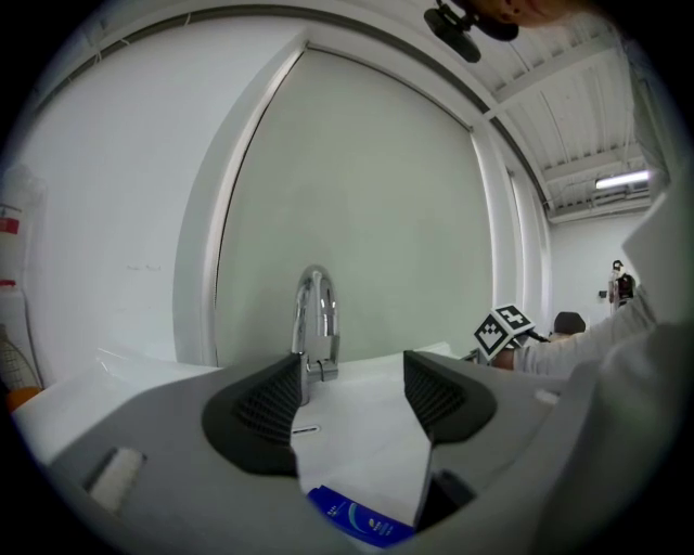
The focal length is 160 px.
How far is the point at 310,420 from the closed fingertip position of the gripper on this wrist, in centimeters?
24.5

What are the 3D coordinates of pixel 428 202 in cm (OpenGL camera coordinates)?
(37.1, 34.7, -69.2)

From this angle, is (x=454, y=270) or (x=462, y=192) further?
(x=462, y=192)

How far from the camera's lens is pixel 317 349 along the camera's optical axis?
1.540 ft

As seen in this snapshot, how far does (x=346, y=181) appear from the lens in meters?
0.537

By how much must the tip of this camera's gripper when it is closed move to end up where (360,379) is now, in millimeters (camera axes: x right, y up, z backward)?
(16, -193, -236)

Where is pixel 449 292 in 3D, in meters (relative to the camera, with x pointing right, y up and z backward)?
(0.478, -0.081, -0.717)

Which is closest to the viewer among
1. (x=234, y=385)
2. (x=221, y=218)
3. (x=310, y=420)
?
(x=234, y=385)

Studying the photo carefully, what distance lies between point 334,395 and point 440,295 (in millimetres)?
618

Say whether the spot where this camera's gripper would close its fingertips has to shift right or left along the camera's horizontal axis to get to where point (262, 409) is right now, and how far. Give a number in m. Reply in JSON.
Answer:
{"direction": "left", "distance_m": 0.043}

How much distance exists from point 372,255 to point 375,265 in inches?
1.42

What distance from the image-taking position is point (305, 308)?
0.260 m

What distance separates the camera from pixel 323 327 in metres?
0.153

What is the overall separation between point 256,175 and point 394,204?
19.92 inches

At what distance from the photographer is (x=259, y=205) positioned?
1.403 ft

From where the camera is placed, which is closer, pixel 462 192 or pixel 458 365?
pixel 458 365

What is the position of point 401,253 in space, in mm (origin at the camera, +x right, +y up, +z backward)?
(199, 86, -612)

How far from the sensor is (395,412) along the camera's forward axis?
0.273m

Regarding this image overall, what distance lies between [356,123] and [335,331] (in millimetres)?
843

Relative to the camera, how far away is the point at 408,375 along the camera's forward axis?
0.084 metres

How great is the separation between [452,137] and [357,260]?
1281mm

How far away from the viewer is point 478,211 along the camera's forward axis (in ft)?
2.937

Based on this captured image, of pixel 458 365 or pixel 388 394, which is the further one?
pixel 388 394

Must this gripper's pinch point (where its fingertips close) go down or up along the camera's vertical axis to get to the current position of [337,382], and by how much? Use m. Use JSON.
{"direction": "down", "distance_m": 0.184}

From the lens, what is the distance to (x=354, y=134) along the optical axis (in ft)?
1.841

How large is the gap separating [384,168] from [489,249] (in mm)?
919

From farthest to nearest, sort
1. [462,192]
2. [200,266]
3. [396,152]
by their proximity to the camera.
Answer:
[462,192]
[396,152]
[200,266]
